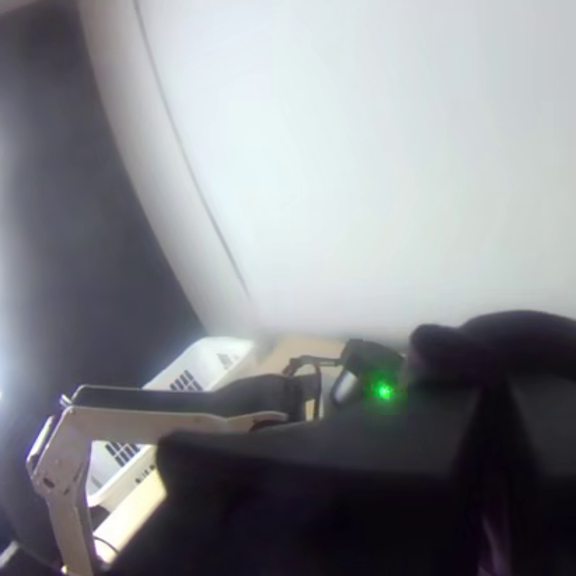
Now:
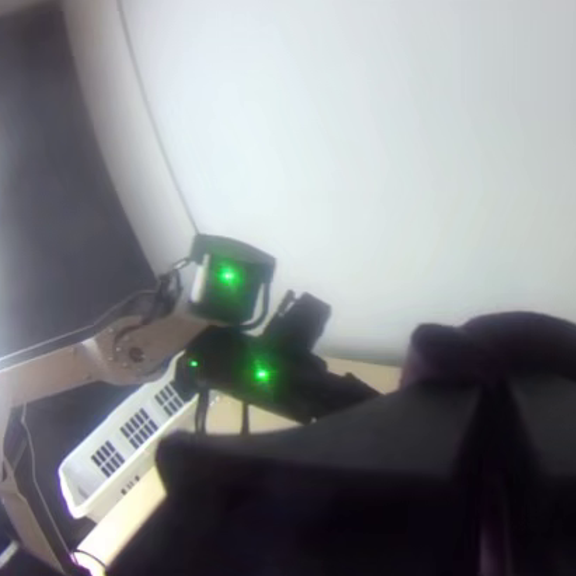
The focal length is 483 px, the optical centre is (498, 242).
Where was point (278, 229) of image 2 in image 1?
[292, 224]
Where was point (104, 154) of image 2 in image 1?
[120, 151]
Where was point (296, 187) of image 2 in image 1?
[313, 179]
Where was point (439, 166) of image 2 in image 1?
[455, 157]
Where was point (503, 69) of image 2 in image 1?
[518, 60]
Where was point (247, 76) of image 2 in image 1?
[263, 70]
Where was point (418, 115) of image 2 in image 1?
[434, 107]
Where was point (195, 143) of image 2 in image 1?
[211, 138]
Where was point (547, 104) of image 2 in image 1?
[562, 94]
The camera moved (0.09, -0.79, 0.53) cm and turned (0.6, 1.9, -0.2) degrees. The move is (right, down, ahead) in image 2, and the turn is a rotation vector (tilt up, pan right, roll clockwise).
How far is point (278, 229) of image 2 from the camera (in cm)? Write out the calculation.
Match in image 1: (292, 224)
Lens distortion: too large to triangulate
Estimated depth ~ 96.9 cm
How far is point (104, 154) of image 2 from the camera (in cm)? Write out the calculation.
Match in image 1: (120, 151)
Lens distortion: too large to triangulate
Estimated depth ~ 131.6 cm
